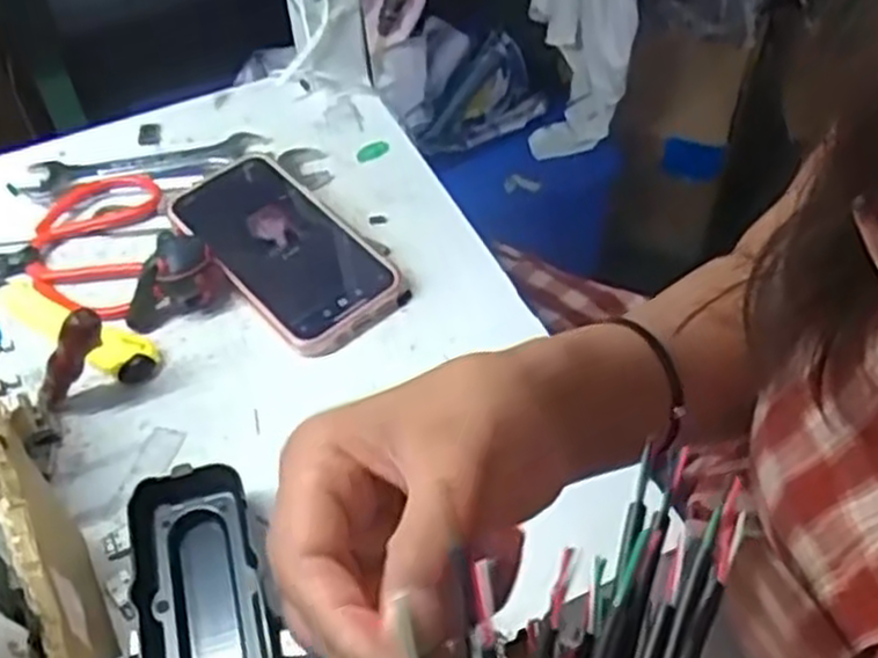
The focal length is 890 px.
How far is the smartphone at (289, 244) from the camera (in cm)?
53.0
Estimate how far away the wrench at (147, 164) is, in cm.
58.5
